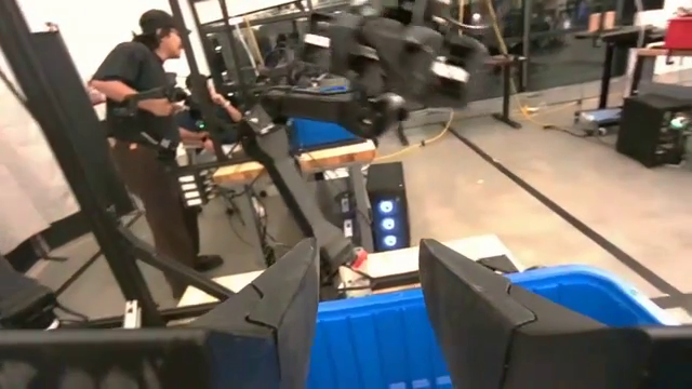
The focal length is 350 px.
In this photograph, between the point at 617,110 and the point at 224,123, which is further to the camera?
the point at 617,110

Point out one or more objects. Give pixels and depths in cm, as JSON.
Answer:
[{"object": "person", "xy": [151, 141], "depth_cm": 173.2}]

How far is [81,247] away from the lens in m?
3.136

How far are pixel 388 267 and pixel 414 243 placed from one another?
1.660 meters

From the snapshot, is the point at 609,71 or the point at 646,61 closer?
the point at 646,61

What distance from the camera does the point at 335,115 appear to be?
0.501 meters

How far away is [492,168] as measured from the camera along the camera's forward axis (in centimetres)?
336.3

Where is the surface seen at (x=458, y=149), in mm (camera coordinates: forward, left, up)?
(3992, -1305, 475)

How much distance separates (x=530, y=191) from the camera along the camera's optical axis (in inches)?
110.90

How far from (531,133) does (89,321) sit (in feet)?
14.372

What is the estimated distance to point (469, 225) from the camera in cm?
252.1

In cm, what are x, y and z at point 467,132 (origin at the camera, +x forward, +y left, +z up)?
(452.2, -159.0, 76.0)

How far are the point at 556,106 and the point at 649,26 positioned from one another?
1707 millimetres

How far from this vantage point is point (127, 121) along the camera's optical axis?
5.532 ft

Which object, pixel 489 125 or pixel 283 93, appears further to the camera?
pixel 489 125

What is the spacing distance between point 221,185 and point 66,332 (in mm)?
1782

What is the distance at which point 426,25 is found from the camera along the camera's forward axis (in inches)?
12.85

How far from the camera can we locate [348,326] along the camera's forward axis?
1.402 feet
